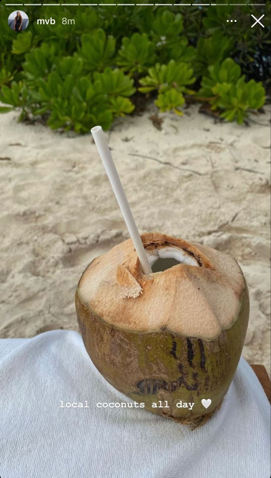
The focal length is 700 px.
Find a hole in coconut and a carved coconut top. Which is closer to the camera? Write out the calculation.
Hole in coconut: pixel (168, 258), depth ≈ 68.4 cm
Carved coconut top: pixel (165, 291), depth ≈ 62.0 cm
Comparison: 62.0 < 68.4
Closer to the camera: carved coconut top
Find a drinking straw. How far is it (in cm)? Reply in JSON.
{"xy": [121, 196], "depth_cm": 60.9}
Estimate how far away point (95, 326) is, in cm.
63.2
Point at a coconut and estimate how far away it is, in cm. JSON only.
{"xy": [165, 324], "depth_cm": 60.4}
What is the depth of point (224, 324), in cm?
61.5
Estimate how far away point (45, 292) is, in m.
1.009
